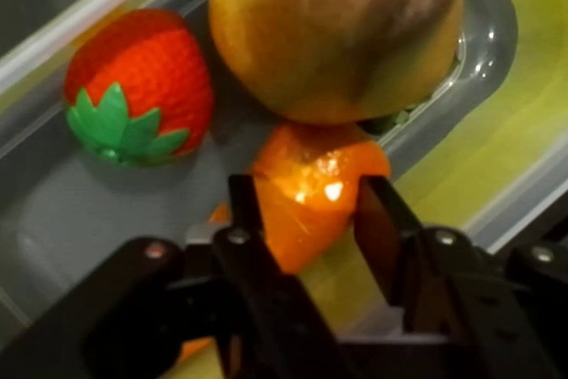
If a cursor moved straight across the picture from right to left, would it pass the red strawberry seen at (147, 78) before the pear?
Answer: no
With x counting up from the image's left edge, would assigning the pear's x to the red strawberry seen at (147, 78) by mistake give an x that is too small or too large?
Answer: too large
